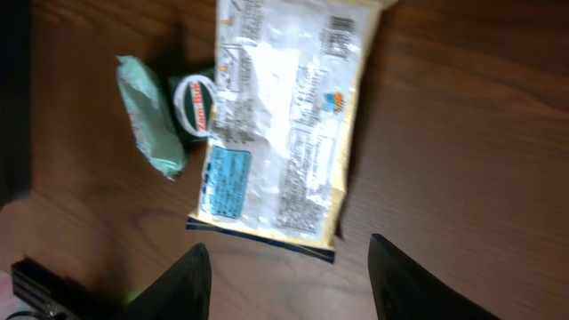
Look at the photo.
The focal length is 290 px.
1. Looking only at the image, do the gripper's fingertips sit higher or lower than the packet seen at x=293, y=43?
lower
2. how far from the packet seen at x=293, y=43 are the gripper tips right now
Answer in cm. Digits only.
14.9
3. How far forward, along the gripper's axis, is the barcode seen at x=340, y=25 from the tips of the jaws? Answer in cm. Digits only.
13.2
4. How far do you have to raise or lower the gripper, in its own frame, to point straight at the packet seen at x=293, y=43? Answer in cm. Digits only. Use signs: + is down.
-6.2
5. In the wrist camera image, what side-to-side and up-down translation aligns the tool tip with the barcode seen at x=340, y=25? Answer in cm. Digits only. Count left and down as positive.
-3.7, -7.3
